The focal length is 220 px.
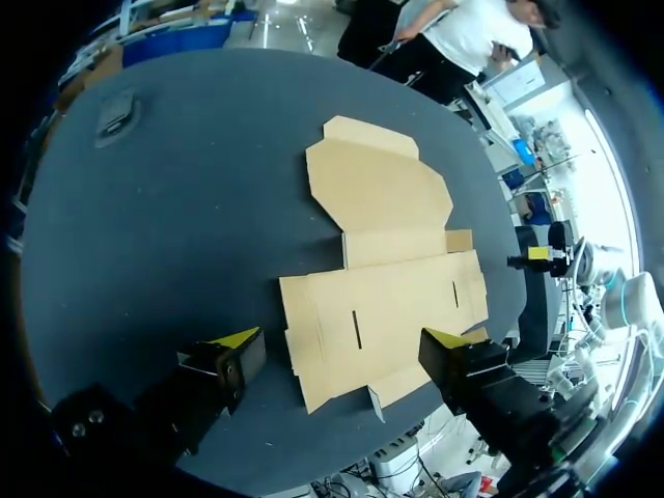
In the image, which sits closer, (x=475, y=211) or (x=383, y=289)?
(x=383, y=289)

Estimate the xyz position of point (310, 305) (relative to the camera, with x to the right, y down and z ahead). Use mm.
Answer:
(-30, 48, 209)

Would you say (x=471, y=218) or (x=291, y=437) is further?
(x=471, y=218)

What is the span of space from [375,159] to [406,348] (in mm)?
269

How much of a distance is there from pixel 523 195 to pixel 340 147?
398.1 cm

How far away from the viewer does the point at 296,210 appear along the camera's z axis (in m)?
0.229

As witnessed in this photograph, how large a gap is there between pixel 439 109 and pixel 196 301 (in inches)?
28.35

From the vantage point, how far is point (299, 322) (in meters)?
0.191

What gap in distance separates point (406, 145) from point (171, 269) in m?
0.385

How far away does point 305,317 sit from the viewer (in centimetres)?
19.9

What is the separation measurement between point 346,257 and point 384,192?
4.60 inches

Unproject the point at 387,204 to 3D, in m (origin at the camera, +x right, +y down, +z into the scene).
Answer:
(0.062, -0.070, 0.289)

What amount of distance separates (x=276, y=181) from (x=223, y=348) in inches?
7.69

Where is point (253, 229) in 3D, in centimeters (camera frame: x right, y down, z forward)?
(-8.7, -2.6, 20.4)

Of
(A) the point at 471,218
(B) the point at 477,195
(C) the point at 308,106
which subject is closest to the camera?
(C) the point at 308,106

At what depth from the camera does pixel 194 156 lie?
0.184 m

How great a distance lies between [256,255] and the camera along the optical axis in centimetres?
20.0

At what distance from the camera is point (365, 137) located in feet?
0.970

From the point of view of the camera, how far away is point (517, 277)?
1.653ft

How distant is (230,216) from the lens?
0.640ft

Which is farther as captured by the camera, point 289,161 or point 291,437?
point 289,161

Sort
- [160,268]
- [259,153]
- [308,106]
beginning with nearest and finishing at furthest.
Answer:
[160,268] → [259,153] → [308,106]

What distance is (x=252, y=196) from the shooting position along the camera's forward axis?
209mm
